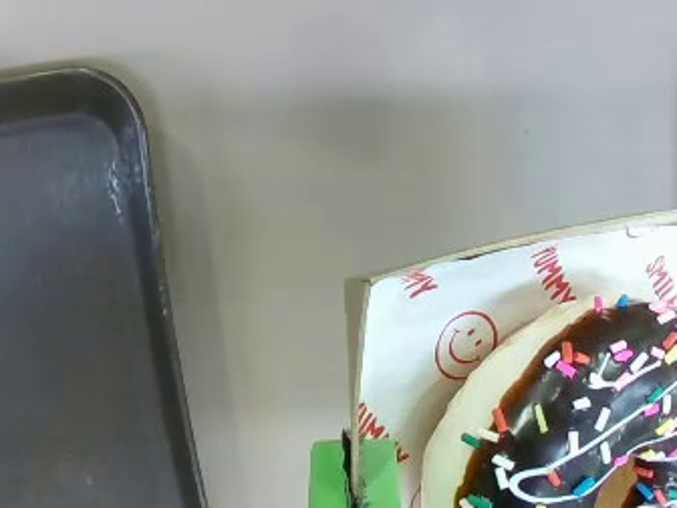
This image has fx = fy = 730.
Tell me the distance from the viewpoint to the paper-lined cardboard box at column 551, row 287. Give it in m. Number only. 0.159
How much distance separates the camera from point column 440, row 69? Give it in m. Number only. 0.328
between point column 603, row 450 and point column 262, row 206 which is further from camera point column 262, row 206
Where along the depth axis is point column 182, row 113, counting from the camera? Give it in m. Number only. 0.326
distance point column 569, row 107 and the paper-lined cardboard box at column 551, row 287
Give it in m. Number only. 0.203
